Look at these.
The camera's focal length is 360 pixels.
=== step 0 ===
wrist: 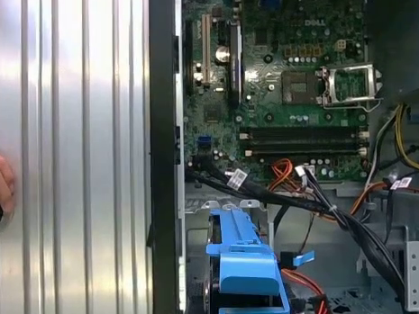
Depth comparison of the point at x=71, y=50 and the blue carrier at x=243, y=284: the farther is the point at x=71, y=50.
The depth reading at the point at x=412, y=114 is 46 centimetres.
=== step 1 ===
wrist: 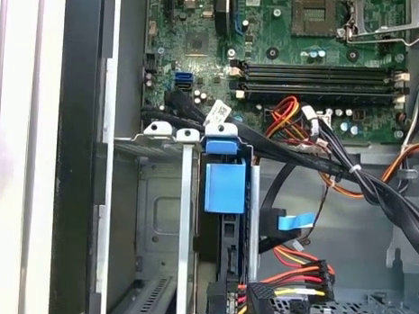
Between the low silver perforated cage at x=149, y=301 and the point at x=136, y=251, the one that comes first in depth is the low silver perforated cage at x=149, y=301.
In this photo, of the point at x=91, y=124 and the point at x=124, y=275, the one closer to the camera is the point at x=91, y=124.
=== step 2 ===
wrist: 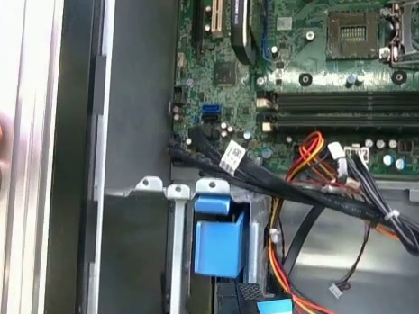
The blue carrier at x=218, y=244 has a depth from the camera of 18 centimetres.
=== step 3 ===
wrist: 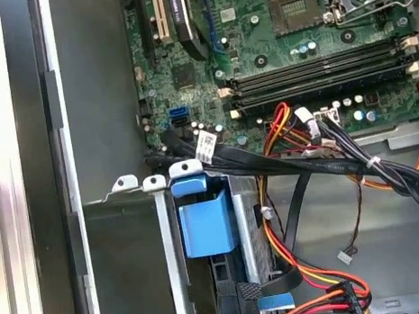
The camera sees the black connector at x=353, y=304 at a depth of 18 centimetres.
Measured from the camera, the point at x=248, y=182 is 24 centimetres away.
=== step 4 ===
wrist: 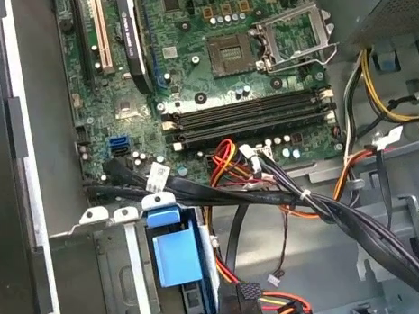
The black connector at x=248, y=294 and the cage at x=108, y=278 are 22 centimetres apart.
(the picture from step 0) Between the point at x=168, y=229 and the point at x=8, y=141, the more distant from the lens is the point at x=8, y=141.
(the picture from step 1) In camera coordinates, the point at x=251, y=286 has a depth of 15 centimetres.
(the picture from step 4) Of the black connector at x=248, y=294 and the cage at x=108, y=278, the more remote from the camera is the cage.
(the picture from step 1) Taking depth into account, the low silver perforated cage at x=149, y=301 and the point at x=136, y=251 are 8 centimetres apart.
